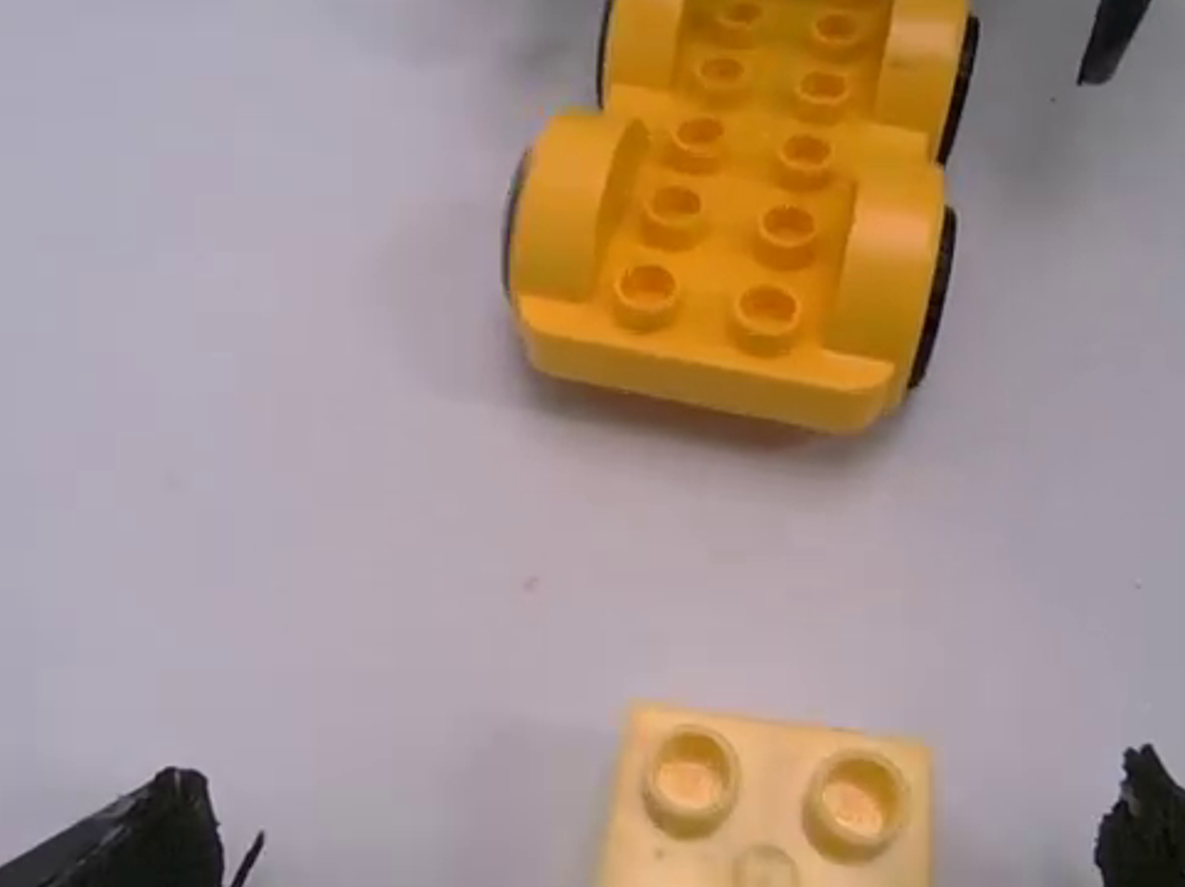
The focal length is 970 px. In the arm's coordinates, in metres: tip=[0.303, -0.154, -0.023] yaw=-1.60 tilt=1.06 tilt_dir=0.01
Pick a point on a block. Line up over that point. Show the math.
Block: pixel (764, 875)
Spot straight below the gripper: (654, 829)
Error right in the picture ≈ 0.011 m
Error up in the picture ≈ -0.006 m
Picture right, in the arm's axes = (cos(yaw), sin(yaw)) = (cos(-1.60), sin(-1.60)) = (-0.029, -1.000)
Picture up, in the arm's axes = (-sin(yaw), cos(yaw)) = (1.000, -0.029)
Move = error right × picture right + error up × picture up = 0.011 × (-0.029, -1.000) + (-0.006) × (1.000, -0.029) = (-0.006, -0.011) m
Goal = tip + move = (0.303, -0.154) + (-0.006, -0.011) = (0.297, -0.165) m
Length of the move = √((-0.006)² + (-0.011)²) = 0.013 m
Lined up already (within 0.02 m)? 0.013 < 0.02, so yes
